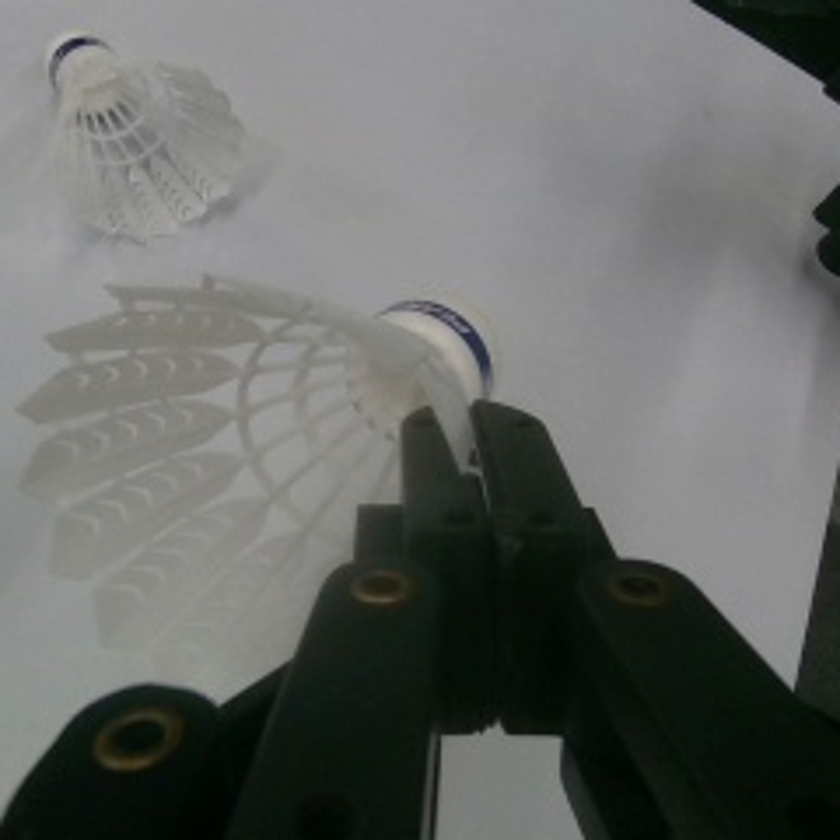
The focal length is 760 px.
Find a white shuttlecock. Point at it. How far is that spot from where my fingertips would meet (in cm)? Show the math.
Where the fingertips would meet: at (457, 470), depth: about 11.4 cm
White shuttlecock: at (148, 145), depth: about 27.9 cm
Forward = object depth - fingertip depth = 27.9 - 11.4 = 16.5 cm
Right of the fingertips: about -10.0 cm
Down from the fingertips: about -10.9 cm
Distance = sqrt(forward^2 + right^2 + down^2) = sqrt(16.5^2 + (-10.0)^2 + (-10.9)^2) = 22.2 cm
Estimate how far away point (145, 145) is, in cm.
27.9
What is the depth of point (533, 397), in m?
0.287
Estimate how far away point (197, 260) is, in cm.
27.2
